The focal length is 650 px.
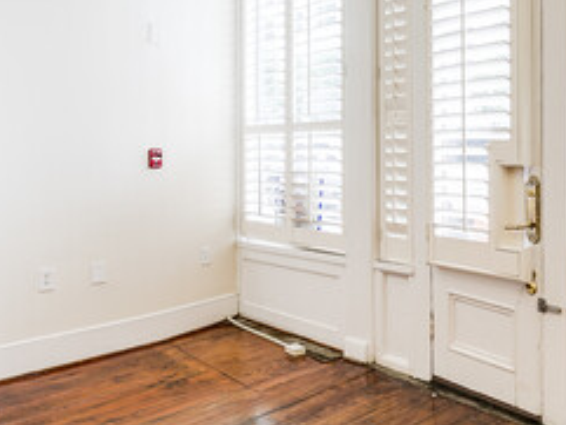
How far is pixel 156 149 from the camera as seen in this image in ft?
14.6

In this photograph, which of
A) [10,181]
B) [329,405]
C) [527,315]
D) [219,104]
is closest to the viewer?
[527,315]

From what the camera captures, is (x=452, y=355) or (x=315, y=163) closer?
(x=452, y=355)

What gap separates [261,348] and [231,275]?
2.79 feet

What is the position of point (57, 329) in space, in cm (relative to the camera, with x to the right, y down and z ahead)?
(-119, 66, 413)

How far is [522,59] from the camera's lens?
2504 mm

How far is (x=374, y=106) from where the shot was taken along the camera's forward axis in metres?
3.45

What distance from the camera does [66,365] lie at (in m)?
4.13

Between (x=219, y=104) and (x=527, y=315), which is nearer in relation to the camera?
(x=527, y=315)

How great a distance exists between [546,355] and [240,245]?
264 cm

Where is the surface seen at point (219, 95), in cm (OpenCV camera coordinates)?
(-38, -81, 471)

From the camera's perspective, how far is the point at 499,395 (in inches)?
110

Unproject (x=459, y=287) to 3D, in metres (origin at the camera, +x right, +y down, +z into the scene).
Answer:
(0.84, 0.36, 2.99)

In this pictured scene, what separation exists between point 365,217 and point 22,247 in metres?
1.87

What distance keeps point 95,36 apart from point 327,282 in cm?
198

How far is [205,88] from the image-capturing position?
15.2 feet

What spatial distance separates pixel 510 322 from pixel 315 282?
1.53 metres

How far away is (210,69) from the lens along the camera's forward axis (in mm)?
4662

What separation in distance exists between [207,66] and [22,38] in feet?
3.65

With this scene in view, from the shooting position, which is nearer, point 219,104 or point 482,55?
point 482,55

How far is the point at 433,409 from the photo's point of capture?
9.59ft

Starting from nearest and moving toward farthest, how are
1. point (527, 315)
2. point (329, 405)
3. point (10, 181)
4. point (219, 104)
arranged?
point (527, 315) → point (329, 405) → point (10, 181) → point (219, 104)

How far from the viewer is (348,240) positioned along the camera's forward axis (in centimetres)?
368
